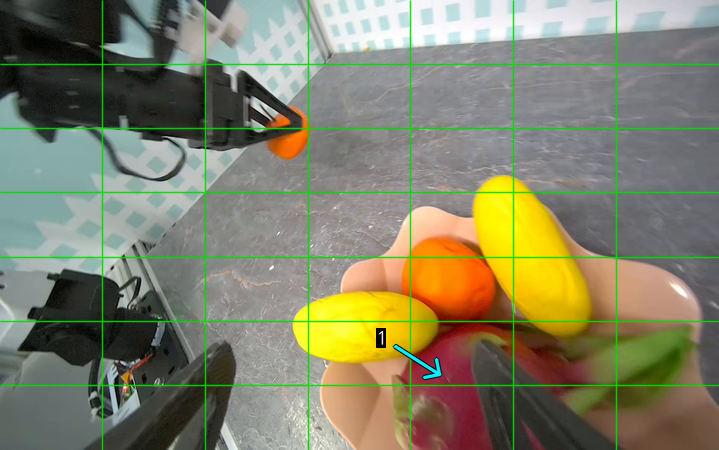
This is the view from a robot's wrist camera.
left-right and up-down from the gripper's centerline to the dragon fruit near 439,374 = 5.8 cm to the right / 7.4 cm down
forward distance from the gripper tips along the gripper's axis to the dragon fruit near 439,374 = 4.1 cm
